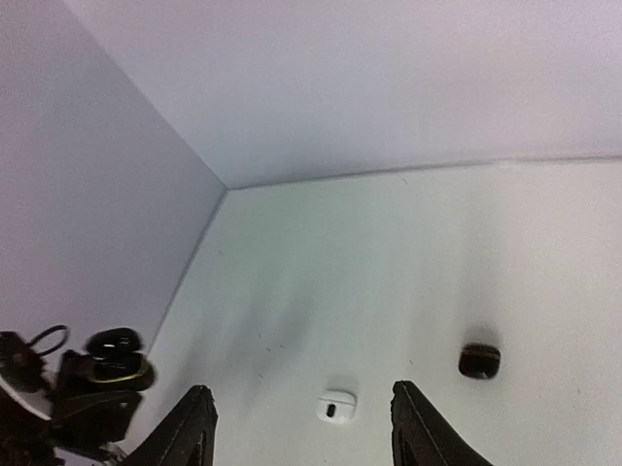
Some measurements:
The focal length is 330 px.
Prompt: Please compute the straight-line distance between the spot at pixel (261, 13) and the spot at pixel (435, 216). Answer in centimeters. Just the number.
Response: 44.1

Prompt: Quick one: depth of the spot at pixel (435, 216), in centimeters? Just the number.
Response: 53.9

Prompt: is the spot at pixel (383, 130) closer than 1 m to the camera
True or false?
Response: True.

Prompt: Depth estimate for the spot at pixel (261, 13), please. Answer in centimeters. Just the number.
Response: 44.5

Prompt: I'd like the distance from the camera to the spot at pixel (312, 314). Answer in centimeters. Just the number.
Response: 54.5

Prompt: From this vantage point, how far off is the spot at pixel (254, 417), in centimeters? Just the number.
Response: 47.4

